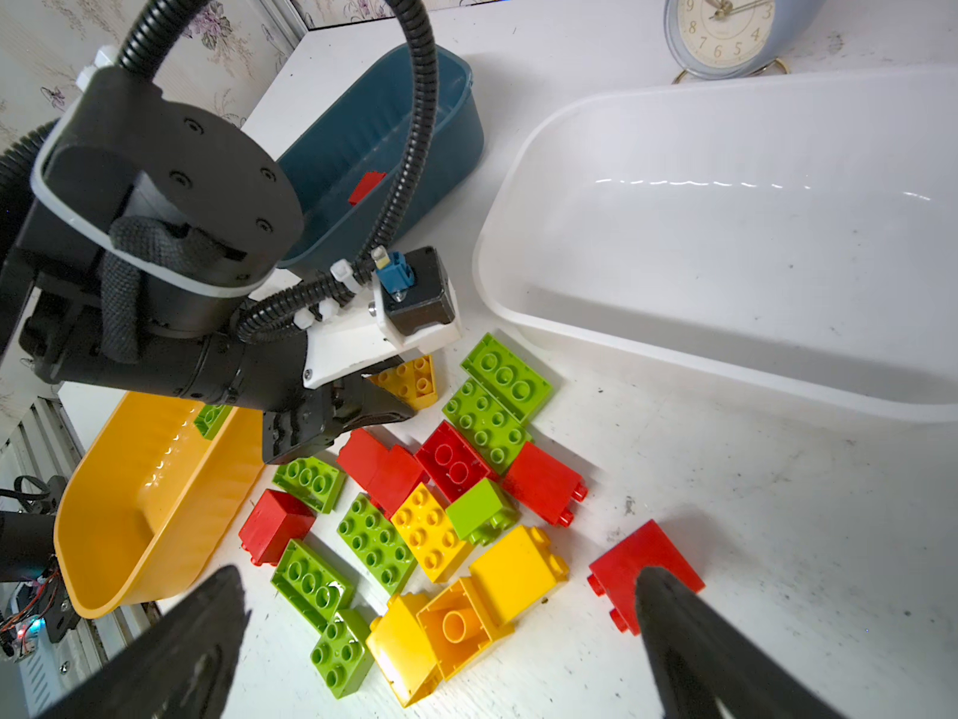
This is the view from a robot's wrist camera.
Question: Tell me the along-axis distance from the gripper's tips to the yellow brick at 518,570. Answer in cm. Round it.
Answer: It's 8 cm.

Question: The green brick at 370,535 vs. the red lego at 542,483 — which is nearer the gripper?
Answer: My pick is the red lego.

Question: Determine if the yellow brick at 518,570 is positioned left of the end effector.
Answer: no

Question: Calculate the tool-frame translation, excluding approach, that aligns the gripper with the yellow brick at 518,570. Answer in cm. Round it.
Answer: Move the gripper 5 cm right and 10 cm down.

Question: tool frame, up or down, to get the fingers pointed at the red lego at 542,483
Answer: To aim directly at the red lego at 542,483, the end effector must shift, in its own frame, down.

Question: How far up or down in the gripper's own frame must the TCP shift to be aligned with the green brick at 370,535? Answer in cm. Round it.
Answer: The gripper's vertical error to the green brick at 370,535, expressed in its own frame, is 14 cm down.

